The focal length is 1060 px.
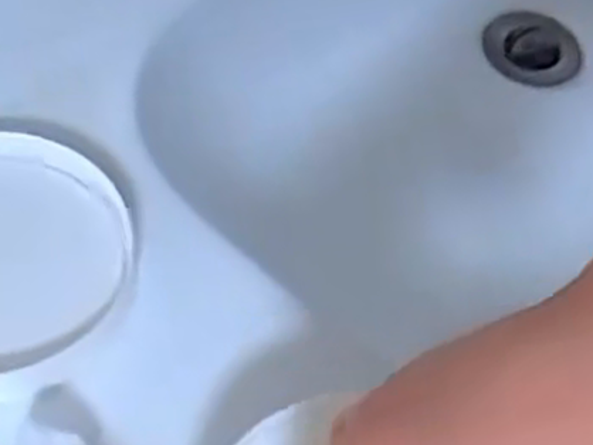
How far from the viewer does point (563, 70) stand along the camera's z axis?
2.176 ft

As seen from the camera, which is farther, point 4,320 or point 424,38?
point 424,38

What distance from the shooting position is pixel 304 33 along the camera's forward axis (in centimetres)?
56.5

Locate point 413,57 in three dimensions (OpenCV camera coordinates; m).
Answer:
(0.069, -0.098, 0.624)

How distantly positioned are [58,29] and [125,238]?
122 mm

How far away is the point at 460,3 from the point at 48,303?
376mm

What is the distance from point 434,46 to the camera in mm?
641

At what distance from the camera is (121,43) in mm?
478

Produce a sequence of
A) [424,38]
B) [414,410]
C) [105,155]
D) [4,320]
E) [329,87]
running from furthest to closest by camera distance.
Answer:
1. [424,38]
2. [329,87]
3. [105,155]
4. [4,320]
5. [414,410]

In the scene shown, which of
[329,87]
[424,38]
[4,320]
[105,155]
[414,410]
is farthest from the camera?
[424,38]

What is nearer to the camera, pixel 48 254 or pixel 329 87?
pixel 48 254

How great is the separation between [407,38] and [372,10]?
0.108 ft

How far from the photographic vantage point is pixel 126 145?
43.4 cm

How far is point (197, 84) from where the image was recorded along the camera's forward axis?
500mm

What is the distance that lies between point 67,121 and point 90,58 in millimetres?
39

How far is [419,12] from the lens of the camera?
630 mm

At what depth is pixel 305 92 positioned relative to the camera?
559mm

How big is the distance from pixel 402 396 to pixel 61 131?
0.746ft

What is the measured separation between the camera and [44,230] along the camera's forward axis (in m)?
0.391

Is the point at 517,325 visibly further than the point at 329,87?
No

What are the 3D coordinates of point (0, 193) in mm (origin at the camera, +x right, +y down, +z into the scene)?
(-112, -11, 395)

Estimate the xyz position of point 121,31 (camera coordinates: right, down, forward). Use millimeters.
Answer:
(-81, -88, 480)

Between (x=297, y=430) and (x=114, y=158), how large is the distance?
15.7cm
